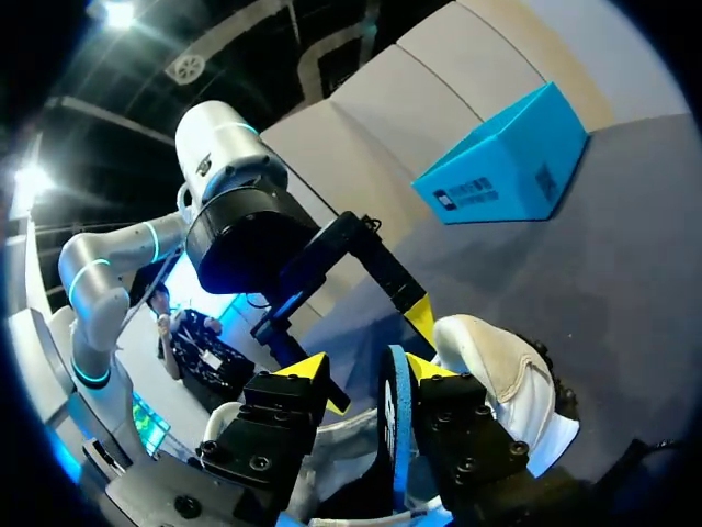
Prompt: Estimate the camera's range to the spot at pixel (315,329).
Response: 31.9 inches.

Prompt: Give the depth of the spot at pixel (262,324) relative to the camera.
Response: 6.8 inches.

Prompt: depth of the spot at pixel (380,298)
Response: 22.2 inches.

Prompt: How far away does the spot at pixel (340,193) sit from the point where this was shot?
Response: 60.2 inches.

